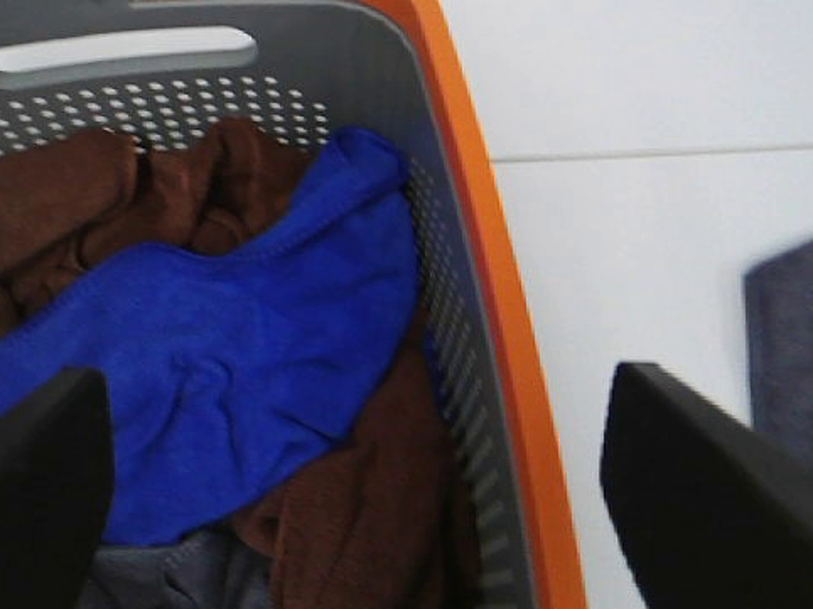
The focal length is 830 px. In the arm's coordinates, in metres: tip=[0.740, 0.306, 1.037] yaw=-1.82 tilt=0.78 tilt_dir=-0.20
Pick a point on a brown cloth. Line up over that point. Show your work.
Brown cloth: at (37, 216)
Where the gripper would land: (365, 520)
Offset right in the image ≈ -0.152 m
Offset up in the image ≈ 0.131 m
Image right, in the arm's axes = (cos(yaw), sin(yaw)) = (cos(-1.82), sin(-1.82)) = (-0.247, -0.969)
Image up, in the arm's axes = (-sin(yaw), cos(yaw)) = (0.969, -0.247)
Move = offset right × image right + offset up × image up = -0.152 × (-0.247, -0.969) + 0.131 × (0.969, -0.247) = (0.164, 0.115) m
New position = tip + move = (0.740, 0.306) + (0.164, 0.115) = (0.904, 0.421) m
Distance to move = √(0.164² + 0.115²) = 0.200 m
Already lined up (within 0.02 m)? 0.200 ≥ 0.02, so no
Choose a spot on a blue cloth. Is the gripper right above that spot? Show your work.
Blue cloth: at (243, 360)
Where the gripper would land: (365, 520)
Offset right in the image ≈ -0.054 m
Offset up in the image ≈ 0.067 m
Image right, in the arm's axes = (cos(yaw), sin(yaw)) = (cos(-1.82), sin(-1.82)) = (-0.247, -0.969)
Image up, in the arm's axes = (-sin(yaw), cos(yaw)) = (0.969, -0.247)
Move = offset right × image right + offset up × image up = -0.054 × (-0.247, -0.969) + 0.067 × (0.969, -0.247) = (0.078, 0.036) m
New position = tip + move = (0.740, 0.306) + (0.078, 0.036) = (0.818, 0.342) m
Distance to move = √(0.078² + 0.036²) = 0.086 m
Lined up (within 0.02 m)? 0.086 ≥ 0.02, so no
